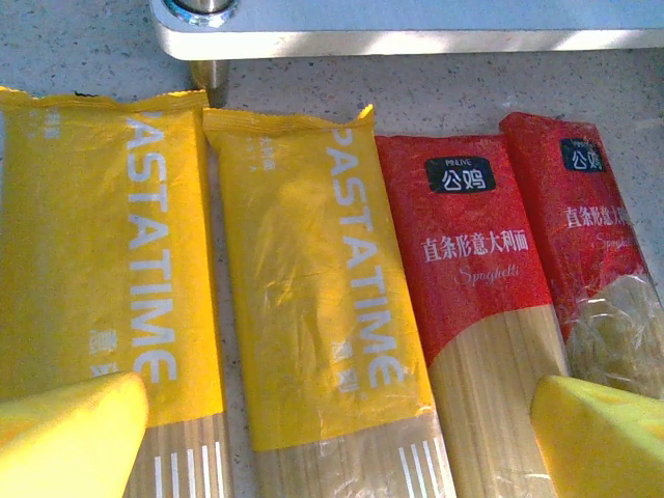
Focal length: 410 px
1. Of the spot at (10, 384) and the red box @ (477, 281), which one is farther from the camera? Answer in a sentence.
Checking the red box @ (477, 281) against the spot at (10, 384), the farther from the camera turns out to be the red box @ (477, 281).
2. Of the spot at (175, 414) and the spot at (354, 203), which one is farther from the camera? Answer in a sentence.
Checking the spot at (354, 203) against the spot at (175, 414), the farther from the camera turns out to be the spot at (354, 203).
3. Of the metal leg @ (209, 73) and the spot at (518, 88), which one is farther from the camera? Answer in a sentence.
Checking the spot at (518, 88) against the metal leg @ (209, 73), the farther from the camera turns out to be the spot at (518, 88).
